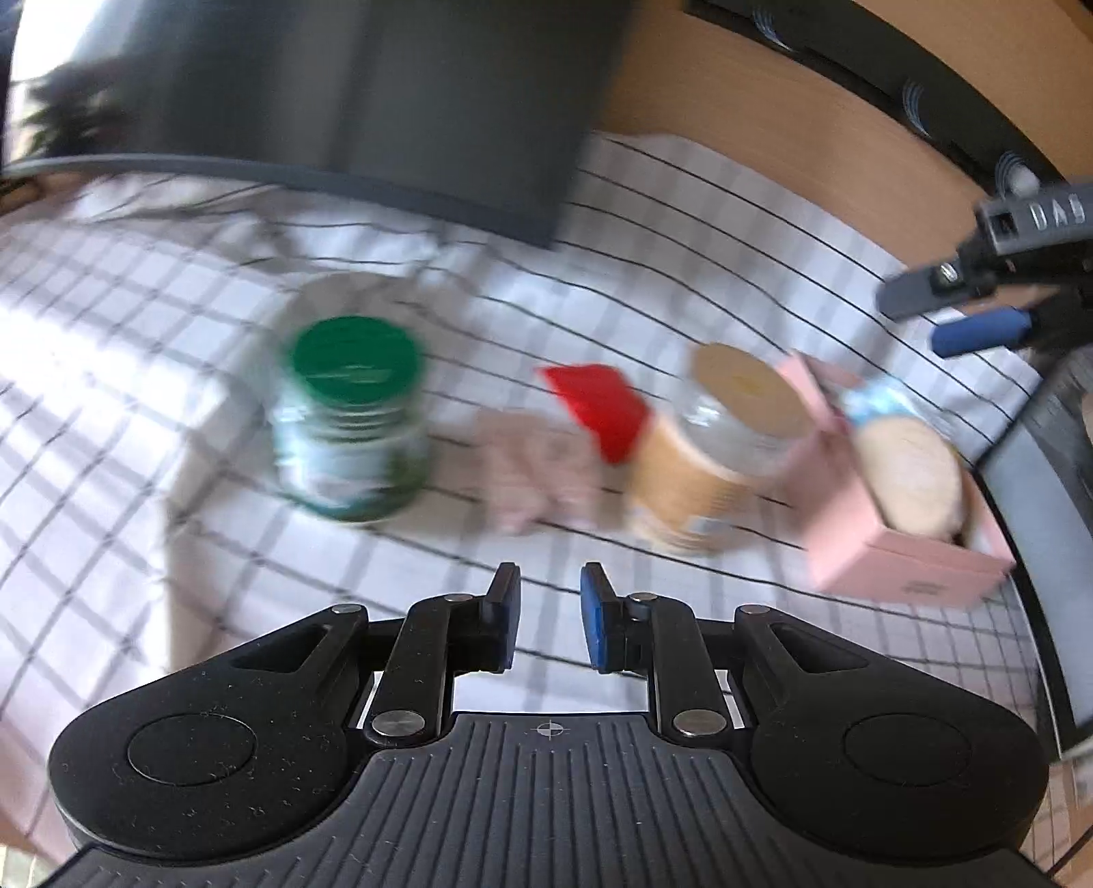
Q1. If the arm adds an item to the left end of the row formed by the beige canister and the green-lidded jar, which one does it go next to, the green-lidded jar or the beige canister?
A1. the green-lidded jar

Q2. Quick one: tapping the beige canister to move it nearer the green-lidded jar. right or left side, as seen in the image?
A2. right

Q3. Which way must the camera pan, left or right, for the pink box at [855, 556] to arrive at the middle of the frame?
A3. right

